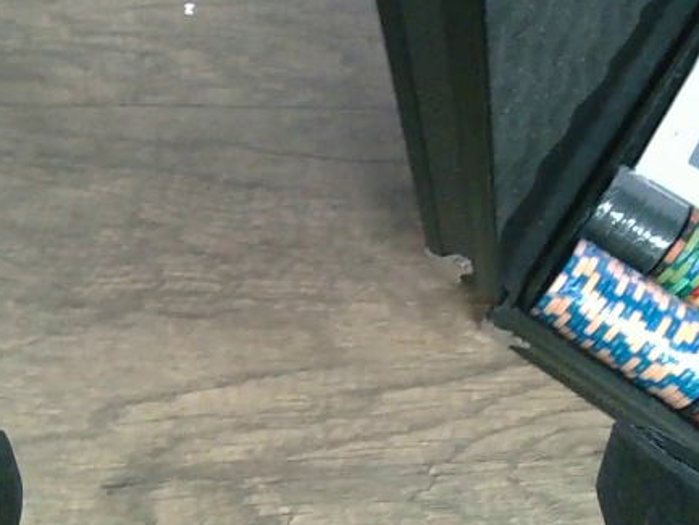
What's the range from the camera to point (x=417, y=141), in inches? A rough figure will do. 8
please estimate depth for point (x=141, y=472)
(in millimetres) 262
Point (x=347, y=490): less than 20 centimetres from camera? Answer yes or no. No.
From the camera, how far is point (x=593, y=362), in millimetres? 263
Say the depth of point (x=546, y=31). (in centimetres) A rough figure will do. 23
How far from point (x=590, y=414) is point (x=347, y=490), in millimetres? 111
